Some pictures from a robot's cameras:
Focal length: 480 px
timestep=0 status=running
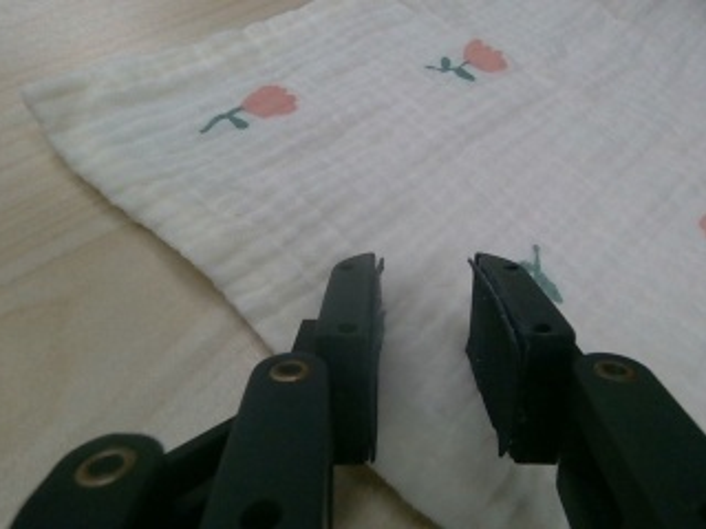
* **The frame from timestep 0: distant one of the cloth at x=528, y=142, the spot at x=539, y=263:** The cloth at x=528, y=142.
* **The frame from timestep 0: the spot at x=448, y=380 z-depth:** 0.093 metres.
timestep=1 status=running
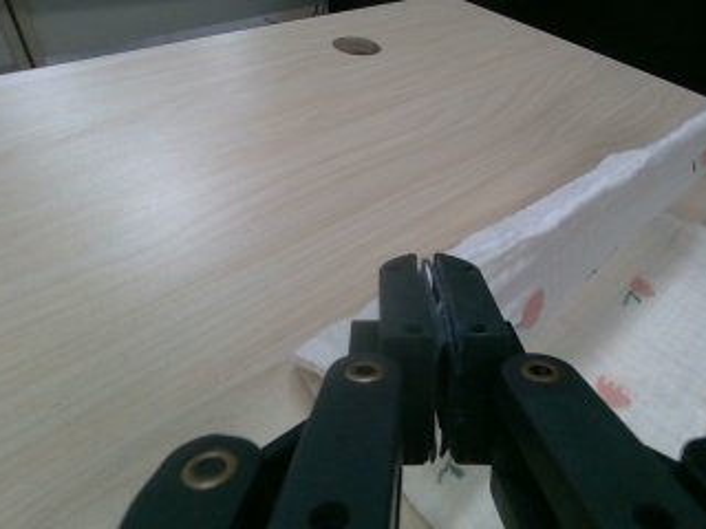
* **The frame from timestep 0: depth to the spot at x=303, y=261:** 0.105 metres.
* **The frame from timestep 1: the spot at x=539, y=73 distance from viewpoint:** 0.485 metres.
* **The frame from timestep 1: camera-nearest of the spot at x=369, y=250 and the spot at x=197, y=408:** The spot at x=197, y=408.
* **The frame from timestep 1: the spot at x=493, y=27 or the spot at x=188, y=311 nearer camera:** The spot at x=188, y=311.
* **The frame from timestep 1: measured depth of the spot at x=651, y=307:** 0.257 metres.
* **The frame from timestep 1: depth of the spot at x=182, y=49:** 0.437 metres.
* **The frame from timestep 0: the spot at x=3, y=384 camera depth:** 0.102 metres.
